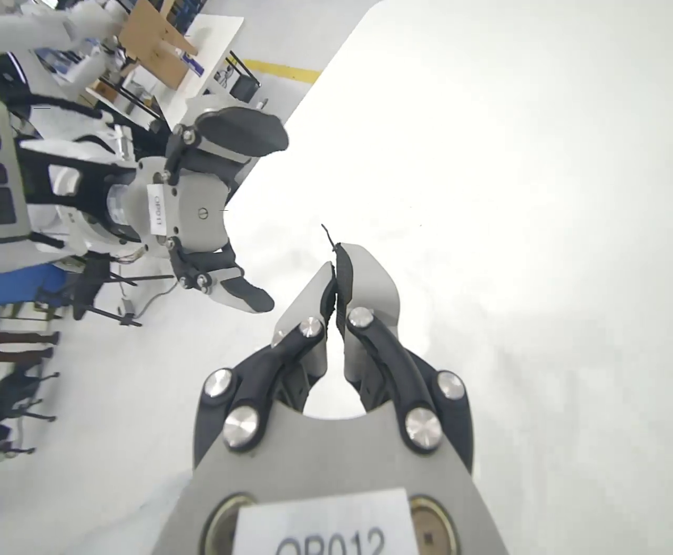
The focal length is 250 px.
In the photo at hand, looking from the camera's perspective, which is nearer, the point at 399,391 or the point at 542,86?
the point at 399,391

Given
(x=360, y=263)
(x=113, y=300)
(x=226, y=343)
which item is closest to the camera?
(x=360, y=263)

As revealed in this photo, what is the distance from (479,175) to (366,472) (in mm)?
289

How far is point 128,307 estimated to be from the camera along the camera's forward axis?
2.205m

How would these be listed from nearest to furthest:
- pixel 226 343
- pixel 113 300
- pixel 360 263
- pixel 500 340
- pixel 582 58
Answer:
pixel 360 263 < pixel 500 340 < pixel 582 58 < pixel 226 343 < pixel 113 300

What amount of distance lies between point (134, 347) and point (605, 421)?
2.769 m

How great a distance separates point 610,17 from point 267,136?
367mm

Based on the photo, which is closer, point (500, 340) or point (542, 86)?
point (500, 340)

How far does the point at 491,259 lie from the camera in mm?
229

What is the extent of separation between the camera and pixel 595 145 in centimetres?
21.1

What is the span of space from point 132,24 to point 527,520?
184.0 cm

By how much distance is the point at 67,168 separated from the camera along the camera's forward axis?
0.159 metres

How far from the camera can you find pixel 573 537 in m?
0.156

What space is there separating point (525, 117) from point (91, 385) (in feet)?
11.701

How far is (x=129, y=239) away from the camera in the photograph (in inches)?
7.57

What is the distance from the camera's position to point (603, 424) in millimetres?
165

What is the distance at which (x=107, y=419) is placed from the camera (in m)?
1.939

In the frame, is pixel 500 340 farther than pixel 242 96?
No

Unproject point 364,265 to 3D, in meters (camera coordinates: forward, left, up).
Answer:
(0.091, -0.010, 0.000)

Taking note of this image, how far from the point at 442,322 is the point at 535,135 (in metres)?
0.210

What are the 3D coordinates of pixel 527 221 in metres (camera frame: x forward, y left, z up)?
(0.222, -0.176, 0.041)

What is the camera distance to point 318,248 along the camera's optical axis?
13.45 inches

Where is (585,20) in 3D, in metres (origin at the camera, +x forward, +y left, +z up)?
(0.244, -0.255, 0.255)
